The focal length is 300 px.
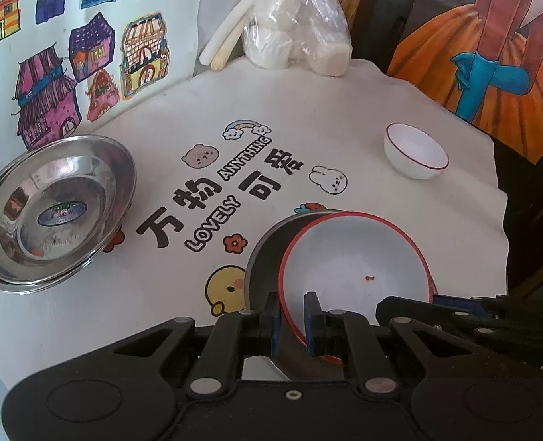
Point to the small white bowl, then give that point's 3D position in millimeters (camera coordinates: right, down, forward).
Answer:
(416, 150), at (190, -94, 354)

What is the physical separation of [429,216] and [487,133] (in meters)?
0.731

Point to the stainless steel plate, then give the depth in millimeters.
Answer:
(53, 212), 213 millimeters

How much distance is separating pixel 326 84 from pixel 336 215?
39.1 cm

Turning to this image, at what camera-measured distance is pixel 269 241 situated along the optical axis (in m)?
0.178

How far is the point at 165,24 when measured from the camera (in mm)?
311

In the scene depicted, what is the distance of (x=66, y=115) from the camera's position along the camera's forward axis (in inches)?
10.04

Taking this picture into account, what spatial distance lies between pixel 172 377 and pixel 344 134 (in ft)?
1.201

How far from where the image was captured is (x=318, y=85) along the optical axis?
465 millimetres

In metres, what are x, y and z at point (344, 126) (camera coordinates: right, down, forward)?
(0.099, -0.131, 0.389)

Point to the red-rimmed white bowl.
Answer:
[350, 268]

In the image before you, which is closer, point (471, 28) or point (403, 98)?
point (403, 98)

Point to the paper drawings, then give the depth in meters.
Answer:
(71, 45), 0.211 meters

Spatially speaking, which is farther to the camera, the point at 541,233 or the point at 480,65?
the point at 541,233

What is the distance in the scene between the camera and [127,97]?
1.074ft

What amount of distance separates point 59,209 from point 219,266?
156mm

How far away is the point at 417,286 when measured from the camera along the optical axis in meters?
0.158

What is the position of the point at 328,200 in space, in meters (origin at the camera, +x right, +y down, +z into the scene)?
(0.055, -0.020, 0.289)

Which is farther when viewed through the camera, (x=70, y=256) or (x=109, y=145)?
(x=109, y=145)

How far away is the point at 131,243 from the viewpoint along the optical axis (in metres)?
0.221

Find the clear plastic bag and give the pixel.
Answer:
(299,21)

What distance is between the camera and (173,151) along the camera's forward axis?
29.8 centimetres
